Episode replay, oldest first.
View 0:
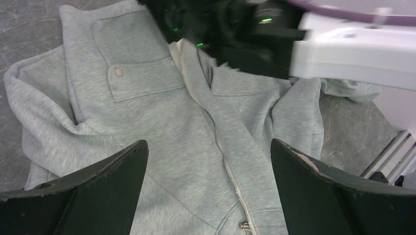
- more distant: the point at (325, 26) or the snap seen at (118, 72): The snap seen at (118, 72).
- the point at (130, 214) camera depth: 12 cm.
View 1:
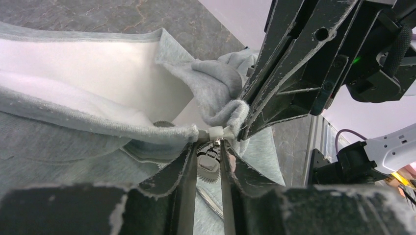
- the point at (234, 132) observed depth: 13 cm.
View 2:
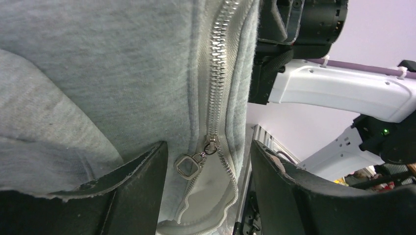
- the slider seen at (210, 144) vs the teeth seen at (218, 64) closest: The teeth.
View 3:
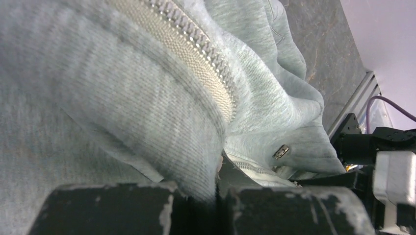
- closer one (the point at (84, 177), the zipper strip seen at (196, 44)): The zipper strip seen at (196, 44).
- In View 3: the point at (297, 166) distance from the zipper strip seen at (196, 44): 27 cm.
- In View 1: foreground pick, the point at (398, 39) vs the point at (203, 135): The point at (203, 135).
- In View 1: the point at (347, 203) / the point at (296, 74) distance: 14 cm.
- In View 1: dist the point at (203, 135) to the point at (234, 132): 2 cm.
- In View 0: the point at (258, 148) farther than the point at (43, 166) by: 10 cm.
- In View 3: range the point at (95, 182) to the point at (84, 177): 1 cm.
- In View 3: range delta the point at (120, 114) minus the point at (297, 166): -22 cm.
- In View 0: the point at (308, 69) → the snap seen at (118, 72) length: 33 cm.
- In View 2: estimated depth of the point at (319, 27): 22 cm.
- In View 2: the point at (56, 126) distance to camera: 10 cm.
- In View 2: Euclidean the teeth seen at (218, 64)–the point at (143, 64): 4 cm.
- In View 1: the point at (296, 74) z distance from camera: 16 cm.
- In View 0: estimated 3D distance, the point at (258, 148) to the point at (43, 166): 33 cm.
